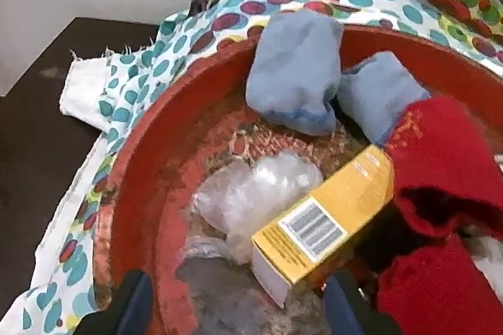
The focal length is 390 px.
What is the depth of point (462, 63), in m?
0.258
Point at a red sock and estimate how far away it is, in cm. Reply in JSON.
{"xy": [448, 178], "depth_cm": 16.1}
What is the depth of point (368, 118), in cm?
24.1
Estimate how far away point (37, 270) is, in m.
0.365
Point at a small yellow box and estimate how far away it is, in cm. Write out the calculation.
Location: (305, 240)
Edge pixels: (306, 196), (345, 248)
Apparent span = √((345 - 306)² + (248 - 196)²) = 65 px
Actual span ≈ 3.1 cm
Depth = focal length × actual span / apparent span = 390 × 3.1 / 65 = 18.6 cm
